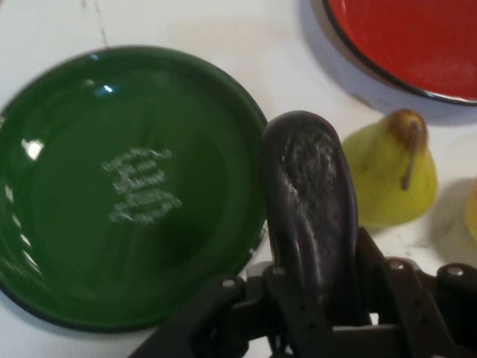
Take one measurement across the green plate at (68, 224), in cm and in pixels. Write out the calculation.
Real size ≈ 21.8 cm
Edges: (133, 47), (133, 329)
Size in the image = 329 - 47 = 282 px
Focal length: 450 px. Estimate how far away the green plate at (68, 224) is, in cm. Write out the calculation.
Distance = focal length × real size / size in the image = 450 × 21.8 / 282 = 34.8 cm
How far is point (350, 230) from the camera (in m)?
0.164
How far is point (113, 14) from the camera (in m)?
0.413
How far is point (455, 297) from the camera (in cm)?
13.6
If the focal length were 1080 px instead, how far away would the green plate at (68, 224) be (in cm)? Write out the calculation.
Distance = focal length × real size / size in the image = 1080 × 21.8 / 282 = 83.5 cm
